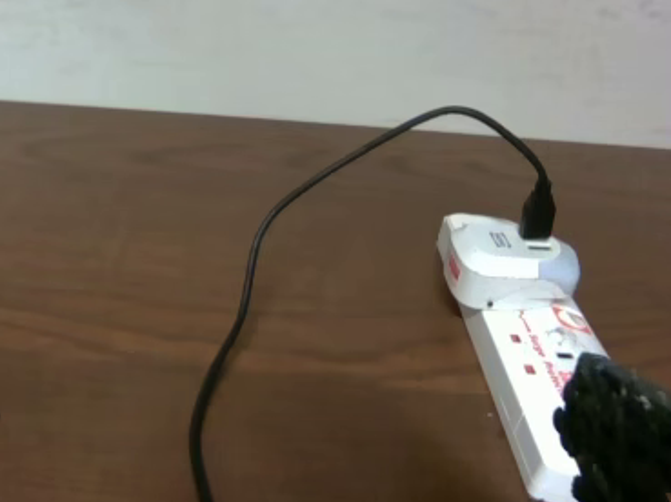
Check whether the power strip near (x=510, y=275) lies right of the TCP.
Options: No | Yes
Yes

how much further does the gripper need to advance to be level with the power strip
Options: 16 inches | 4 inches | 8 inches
8 inches

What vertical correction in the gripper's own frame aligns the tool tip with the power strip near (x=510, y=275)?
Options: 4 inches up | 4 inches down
4 inches down

